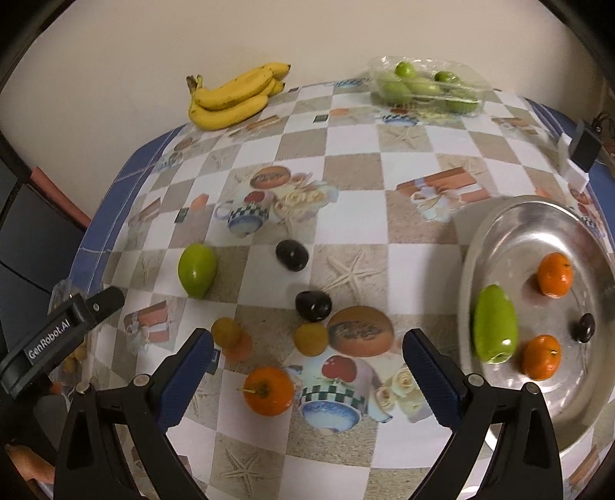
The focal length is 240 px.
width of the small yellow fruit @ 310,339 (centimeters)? 2.5 centimeters
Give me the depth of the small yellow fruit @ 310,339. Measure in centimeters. 16.1 centimeters
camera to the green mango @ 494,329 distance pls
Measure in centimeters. 11.6 centimeters
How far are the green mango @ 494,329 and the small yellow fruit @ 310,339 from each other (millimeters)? 131 millimeters
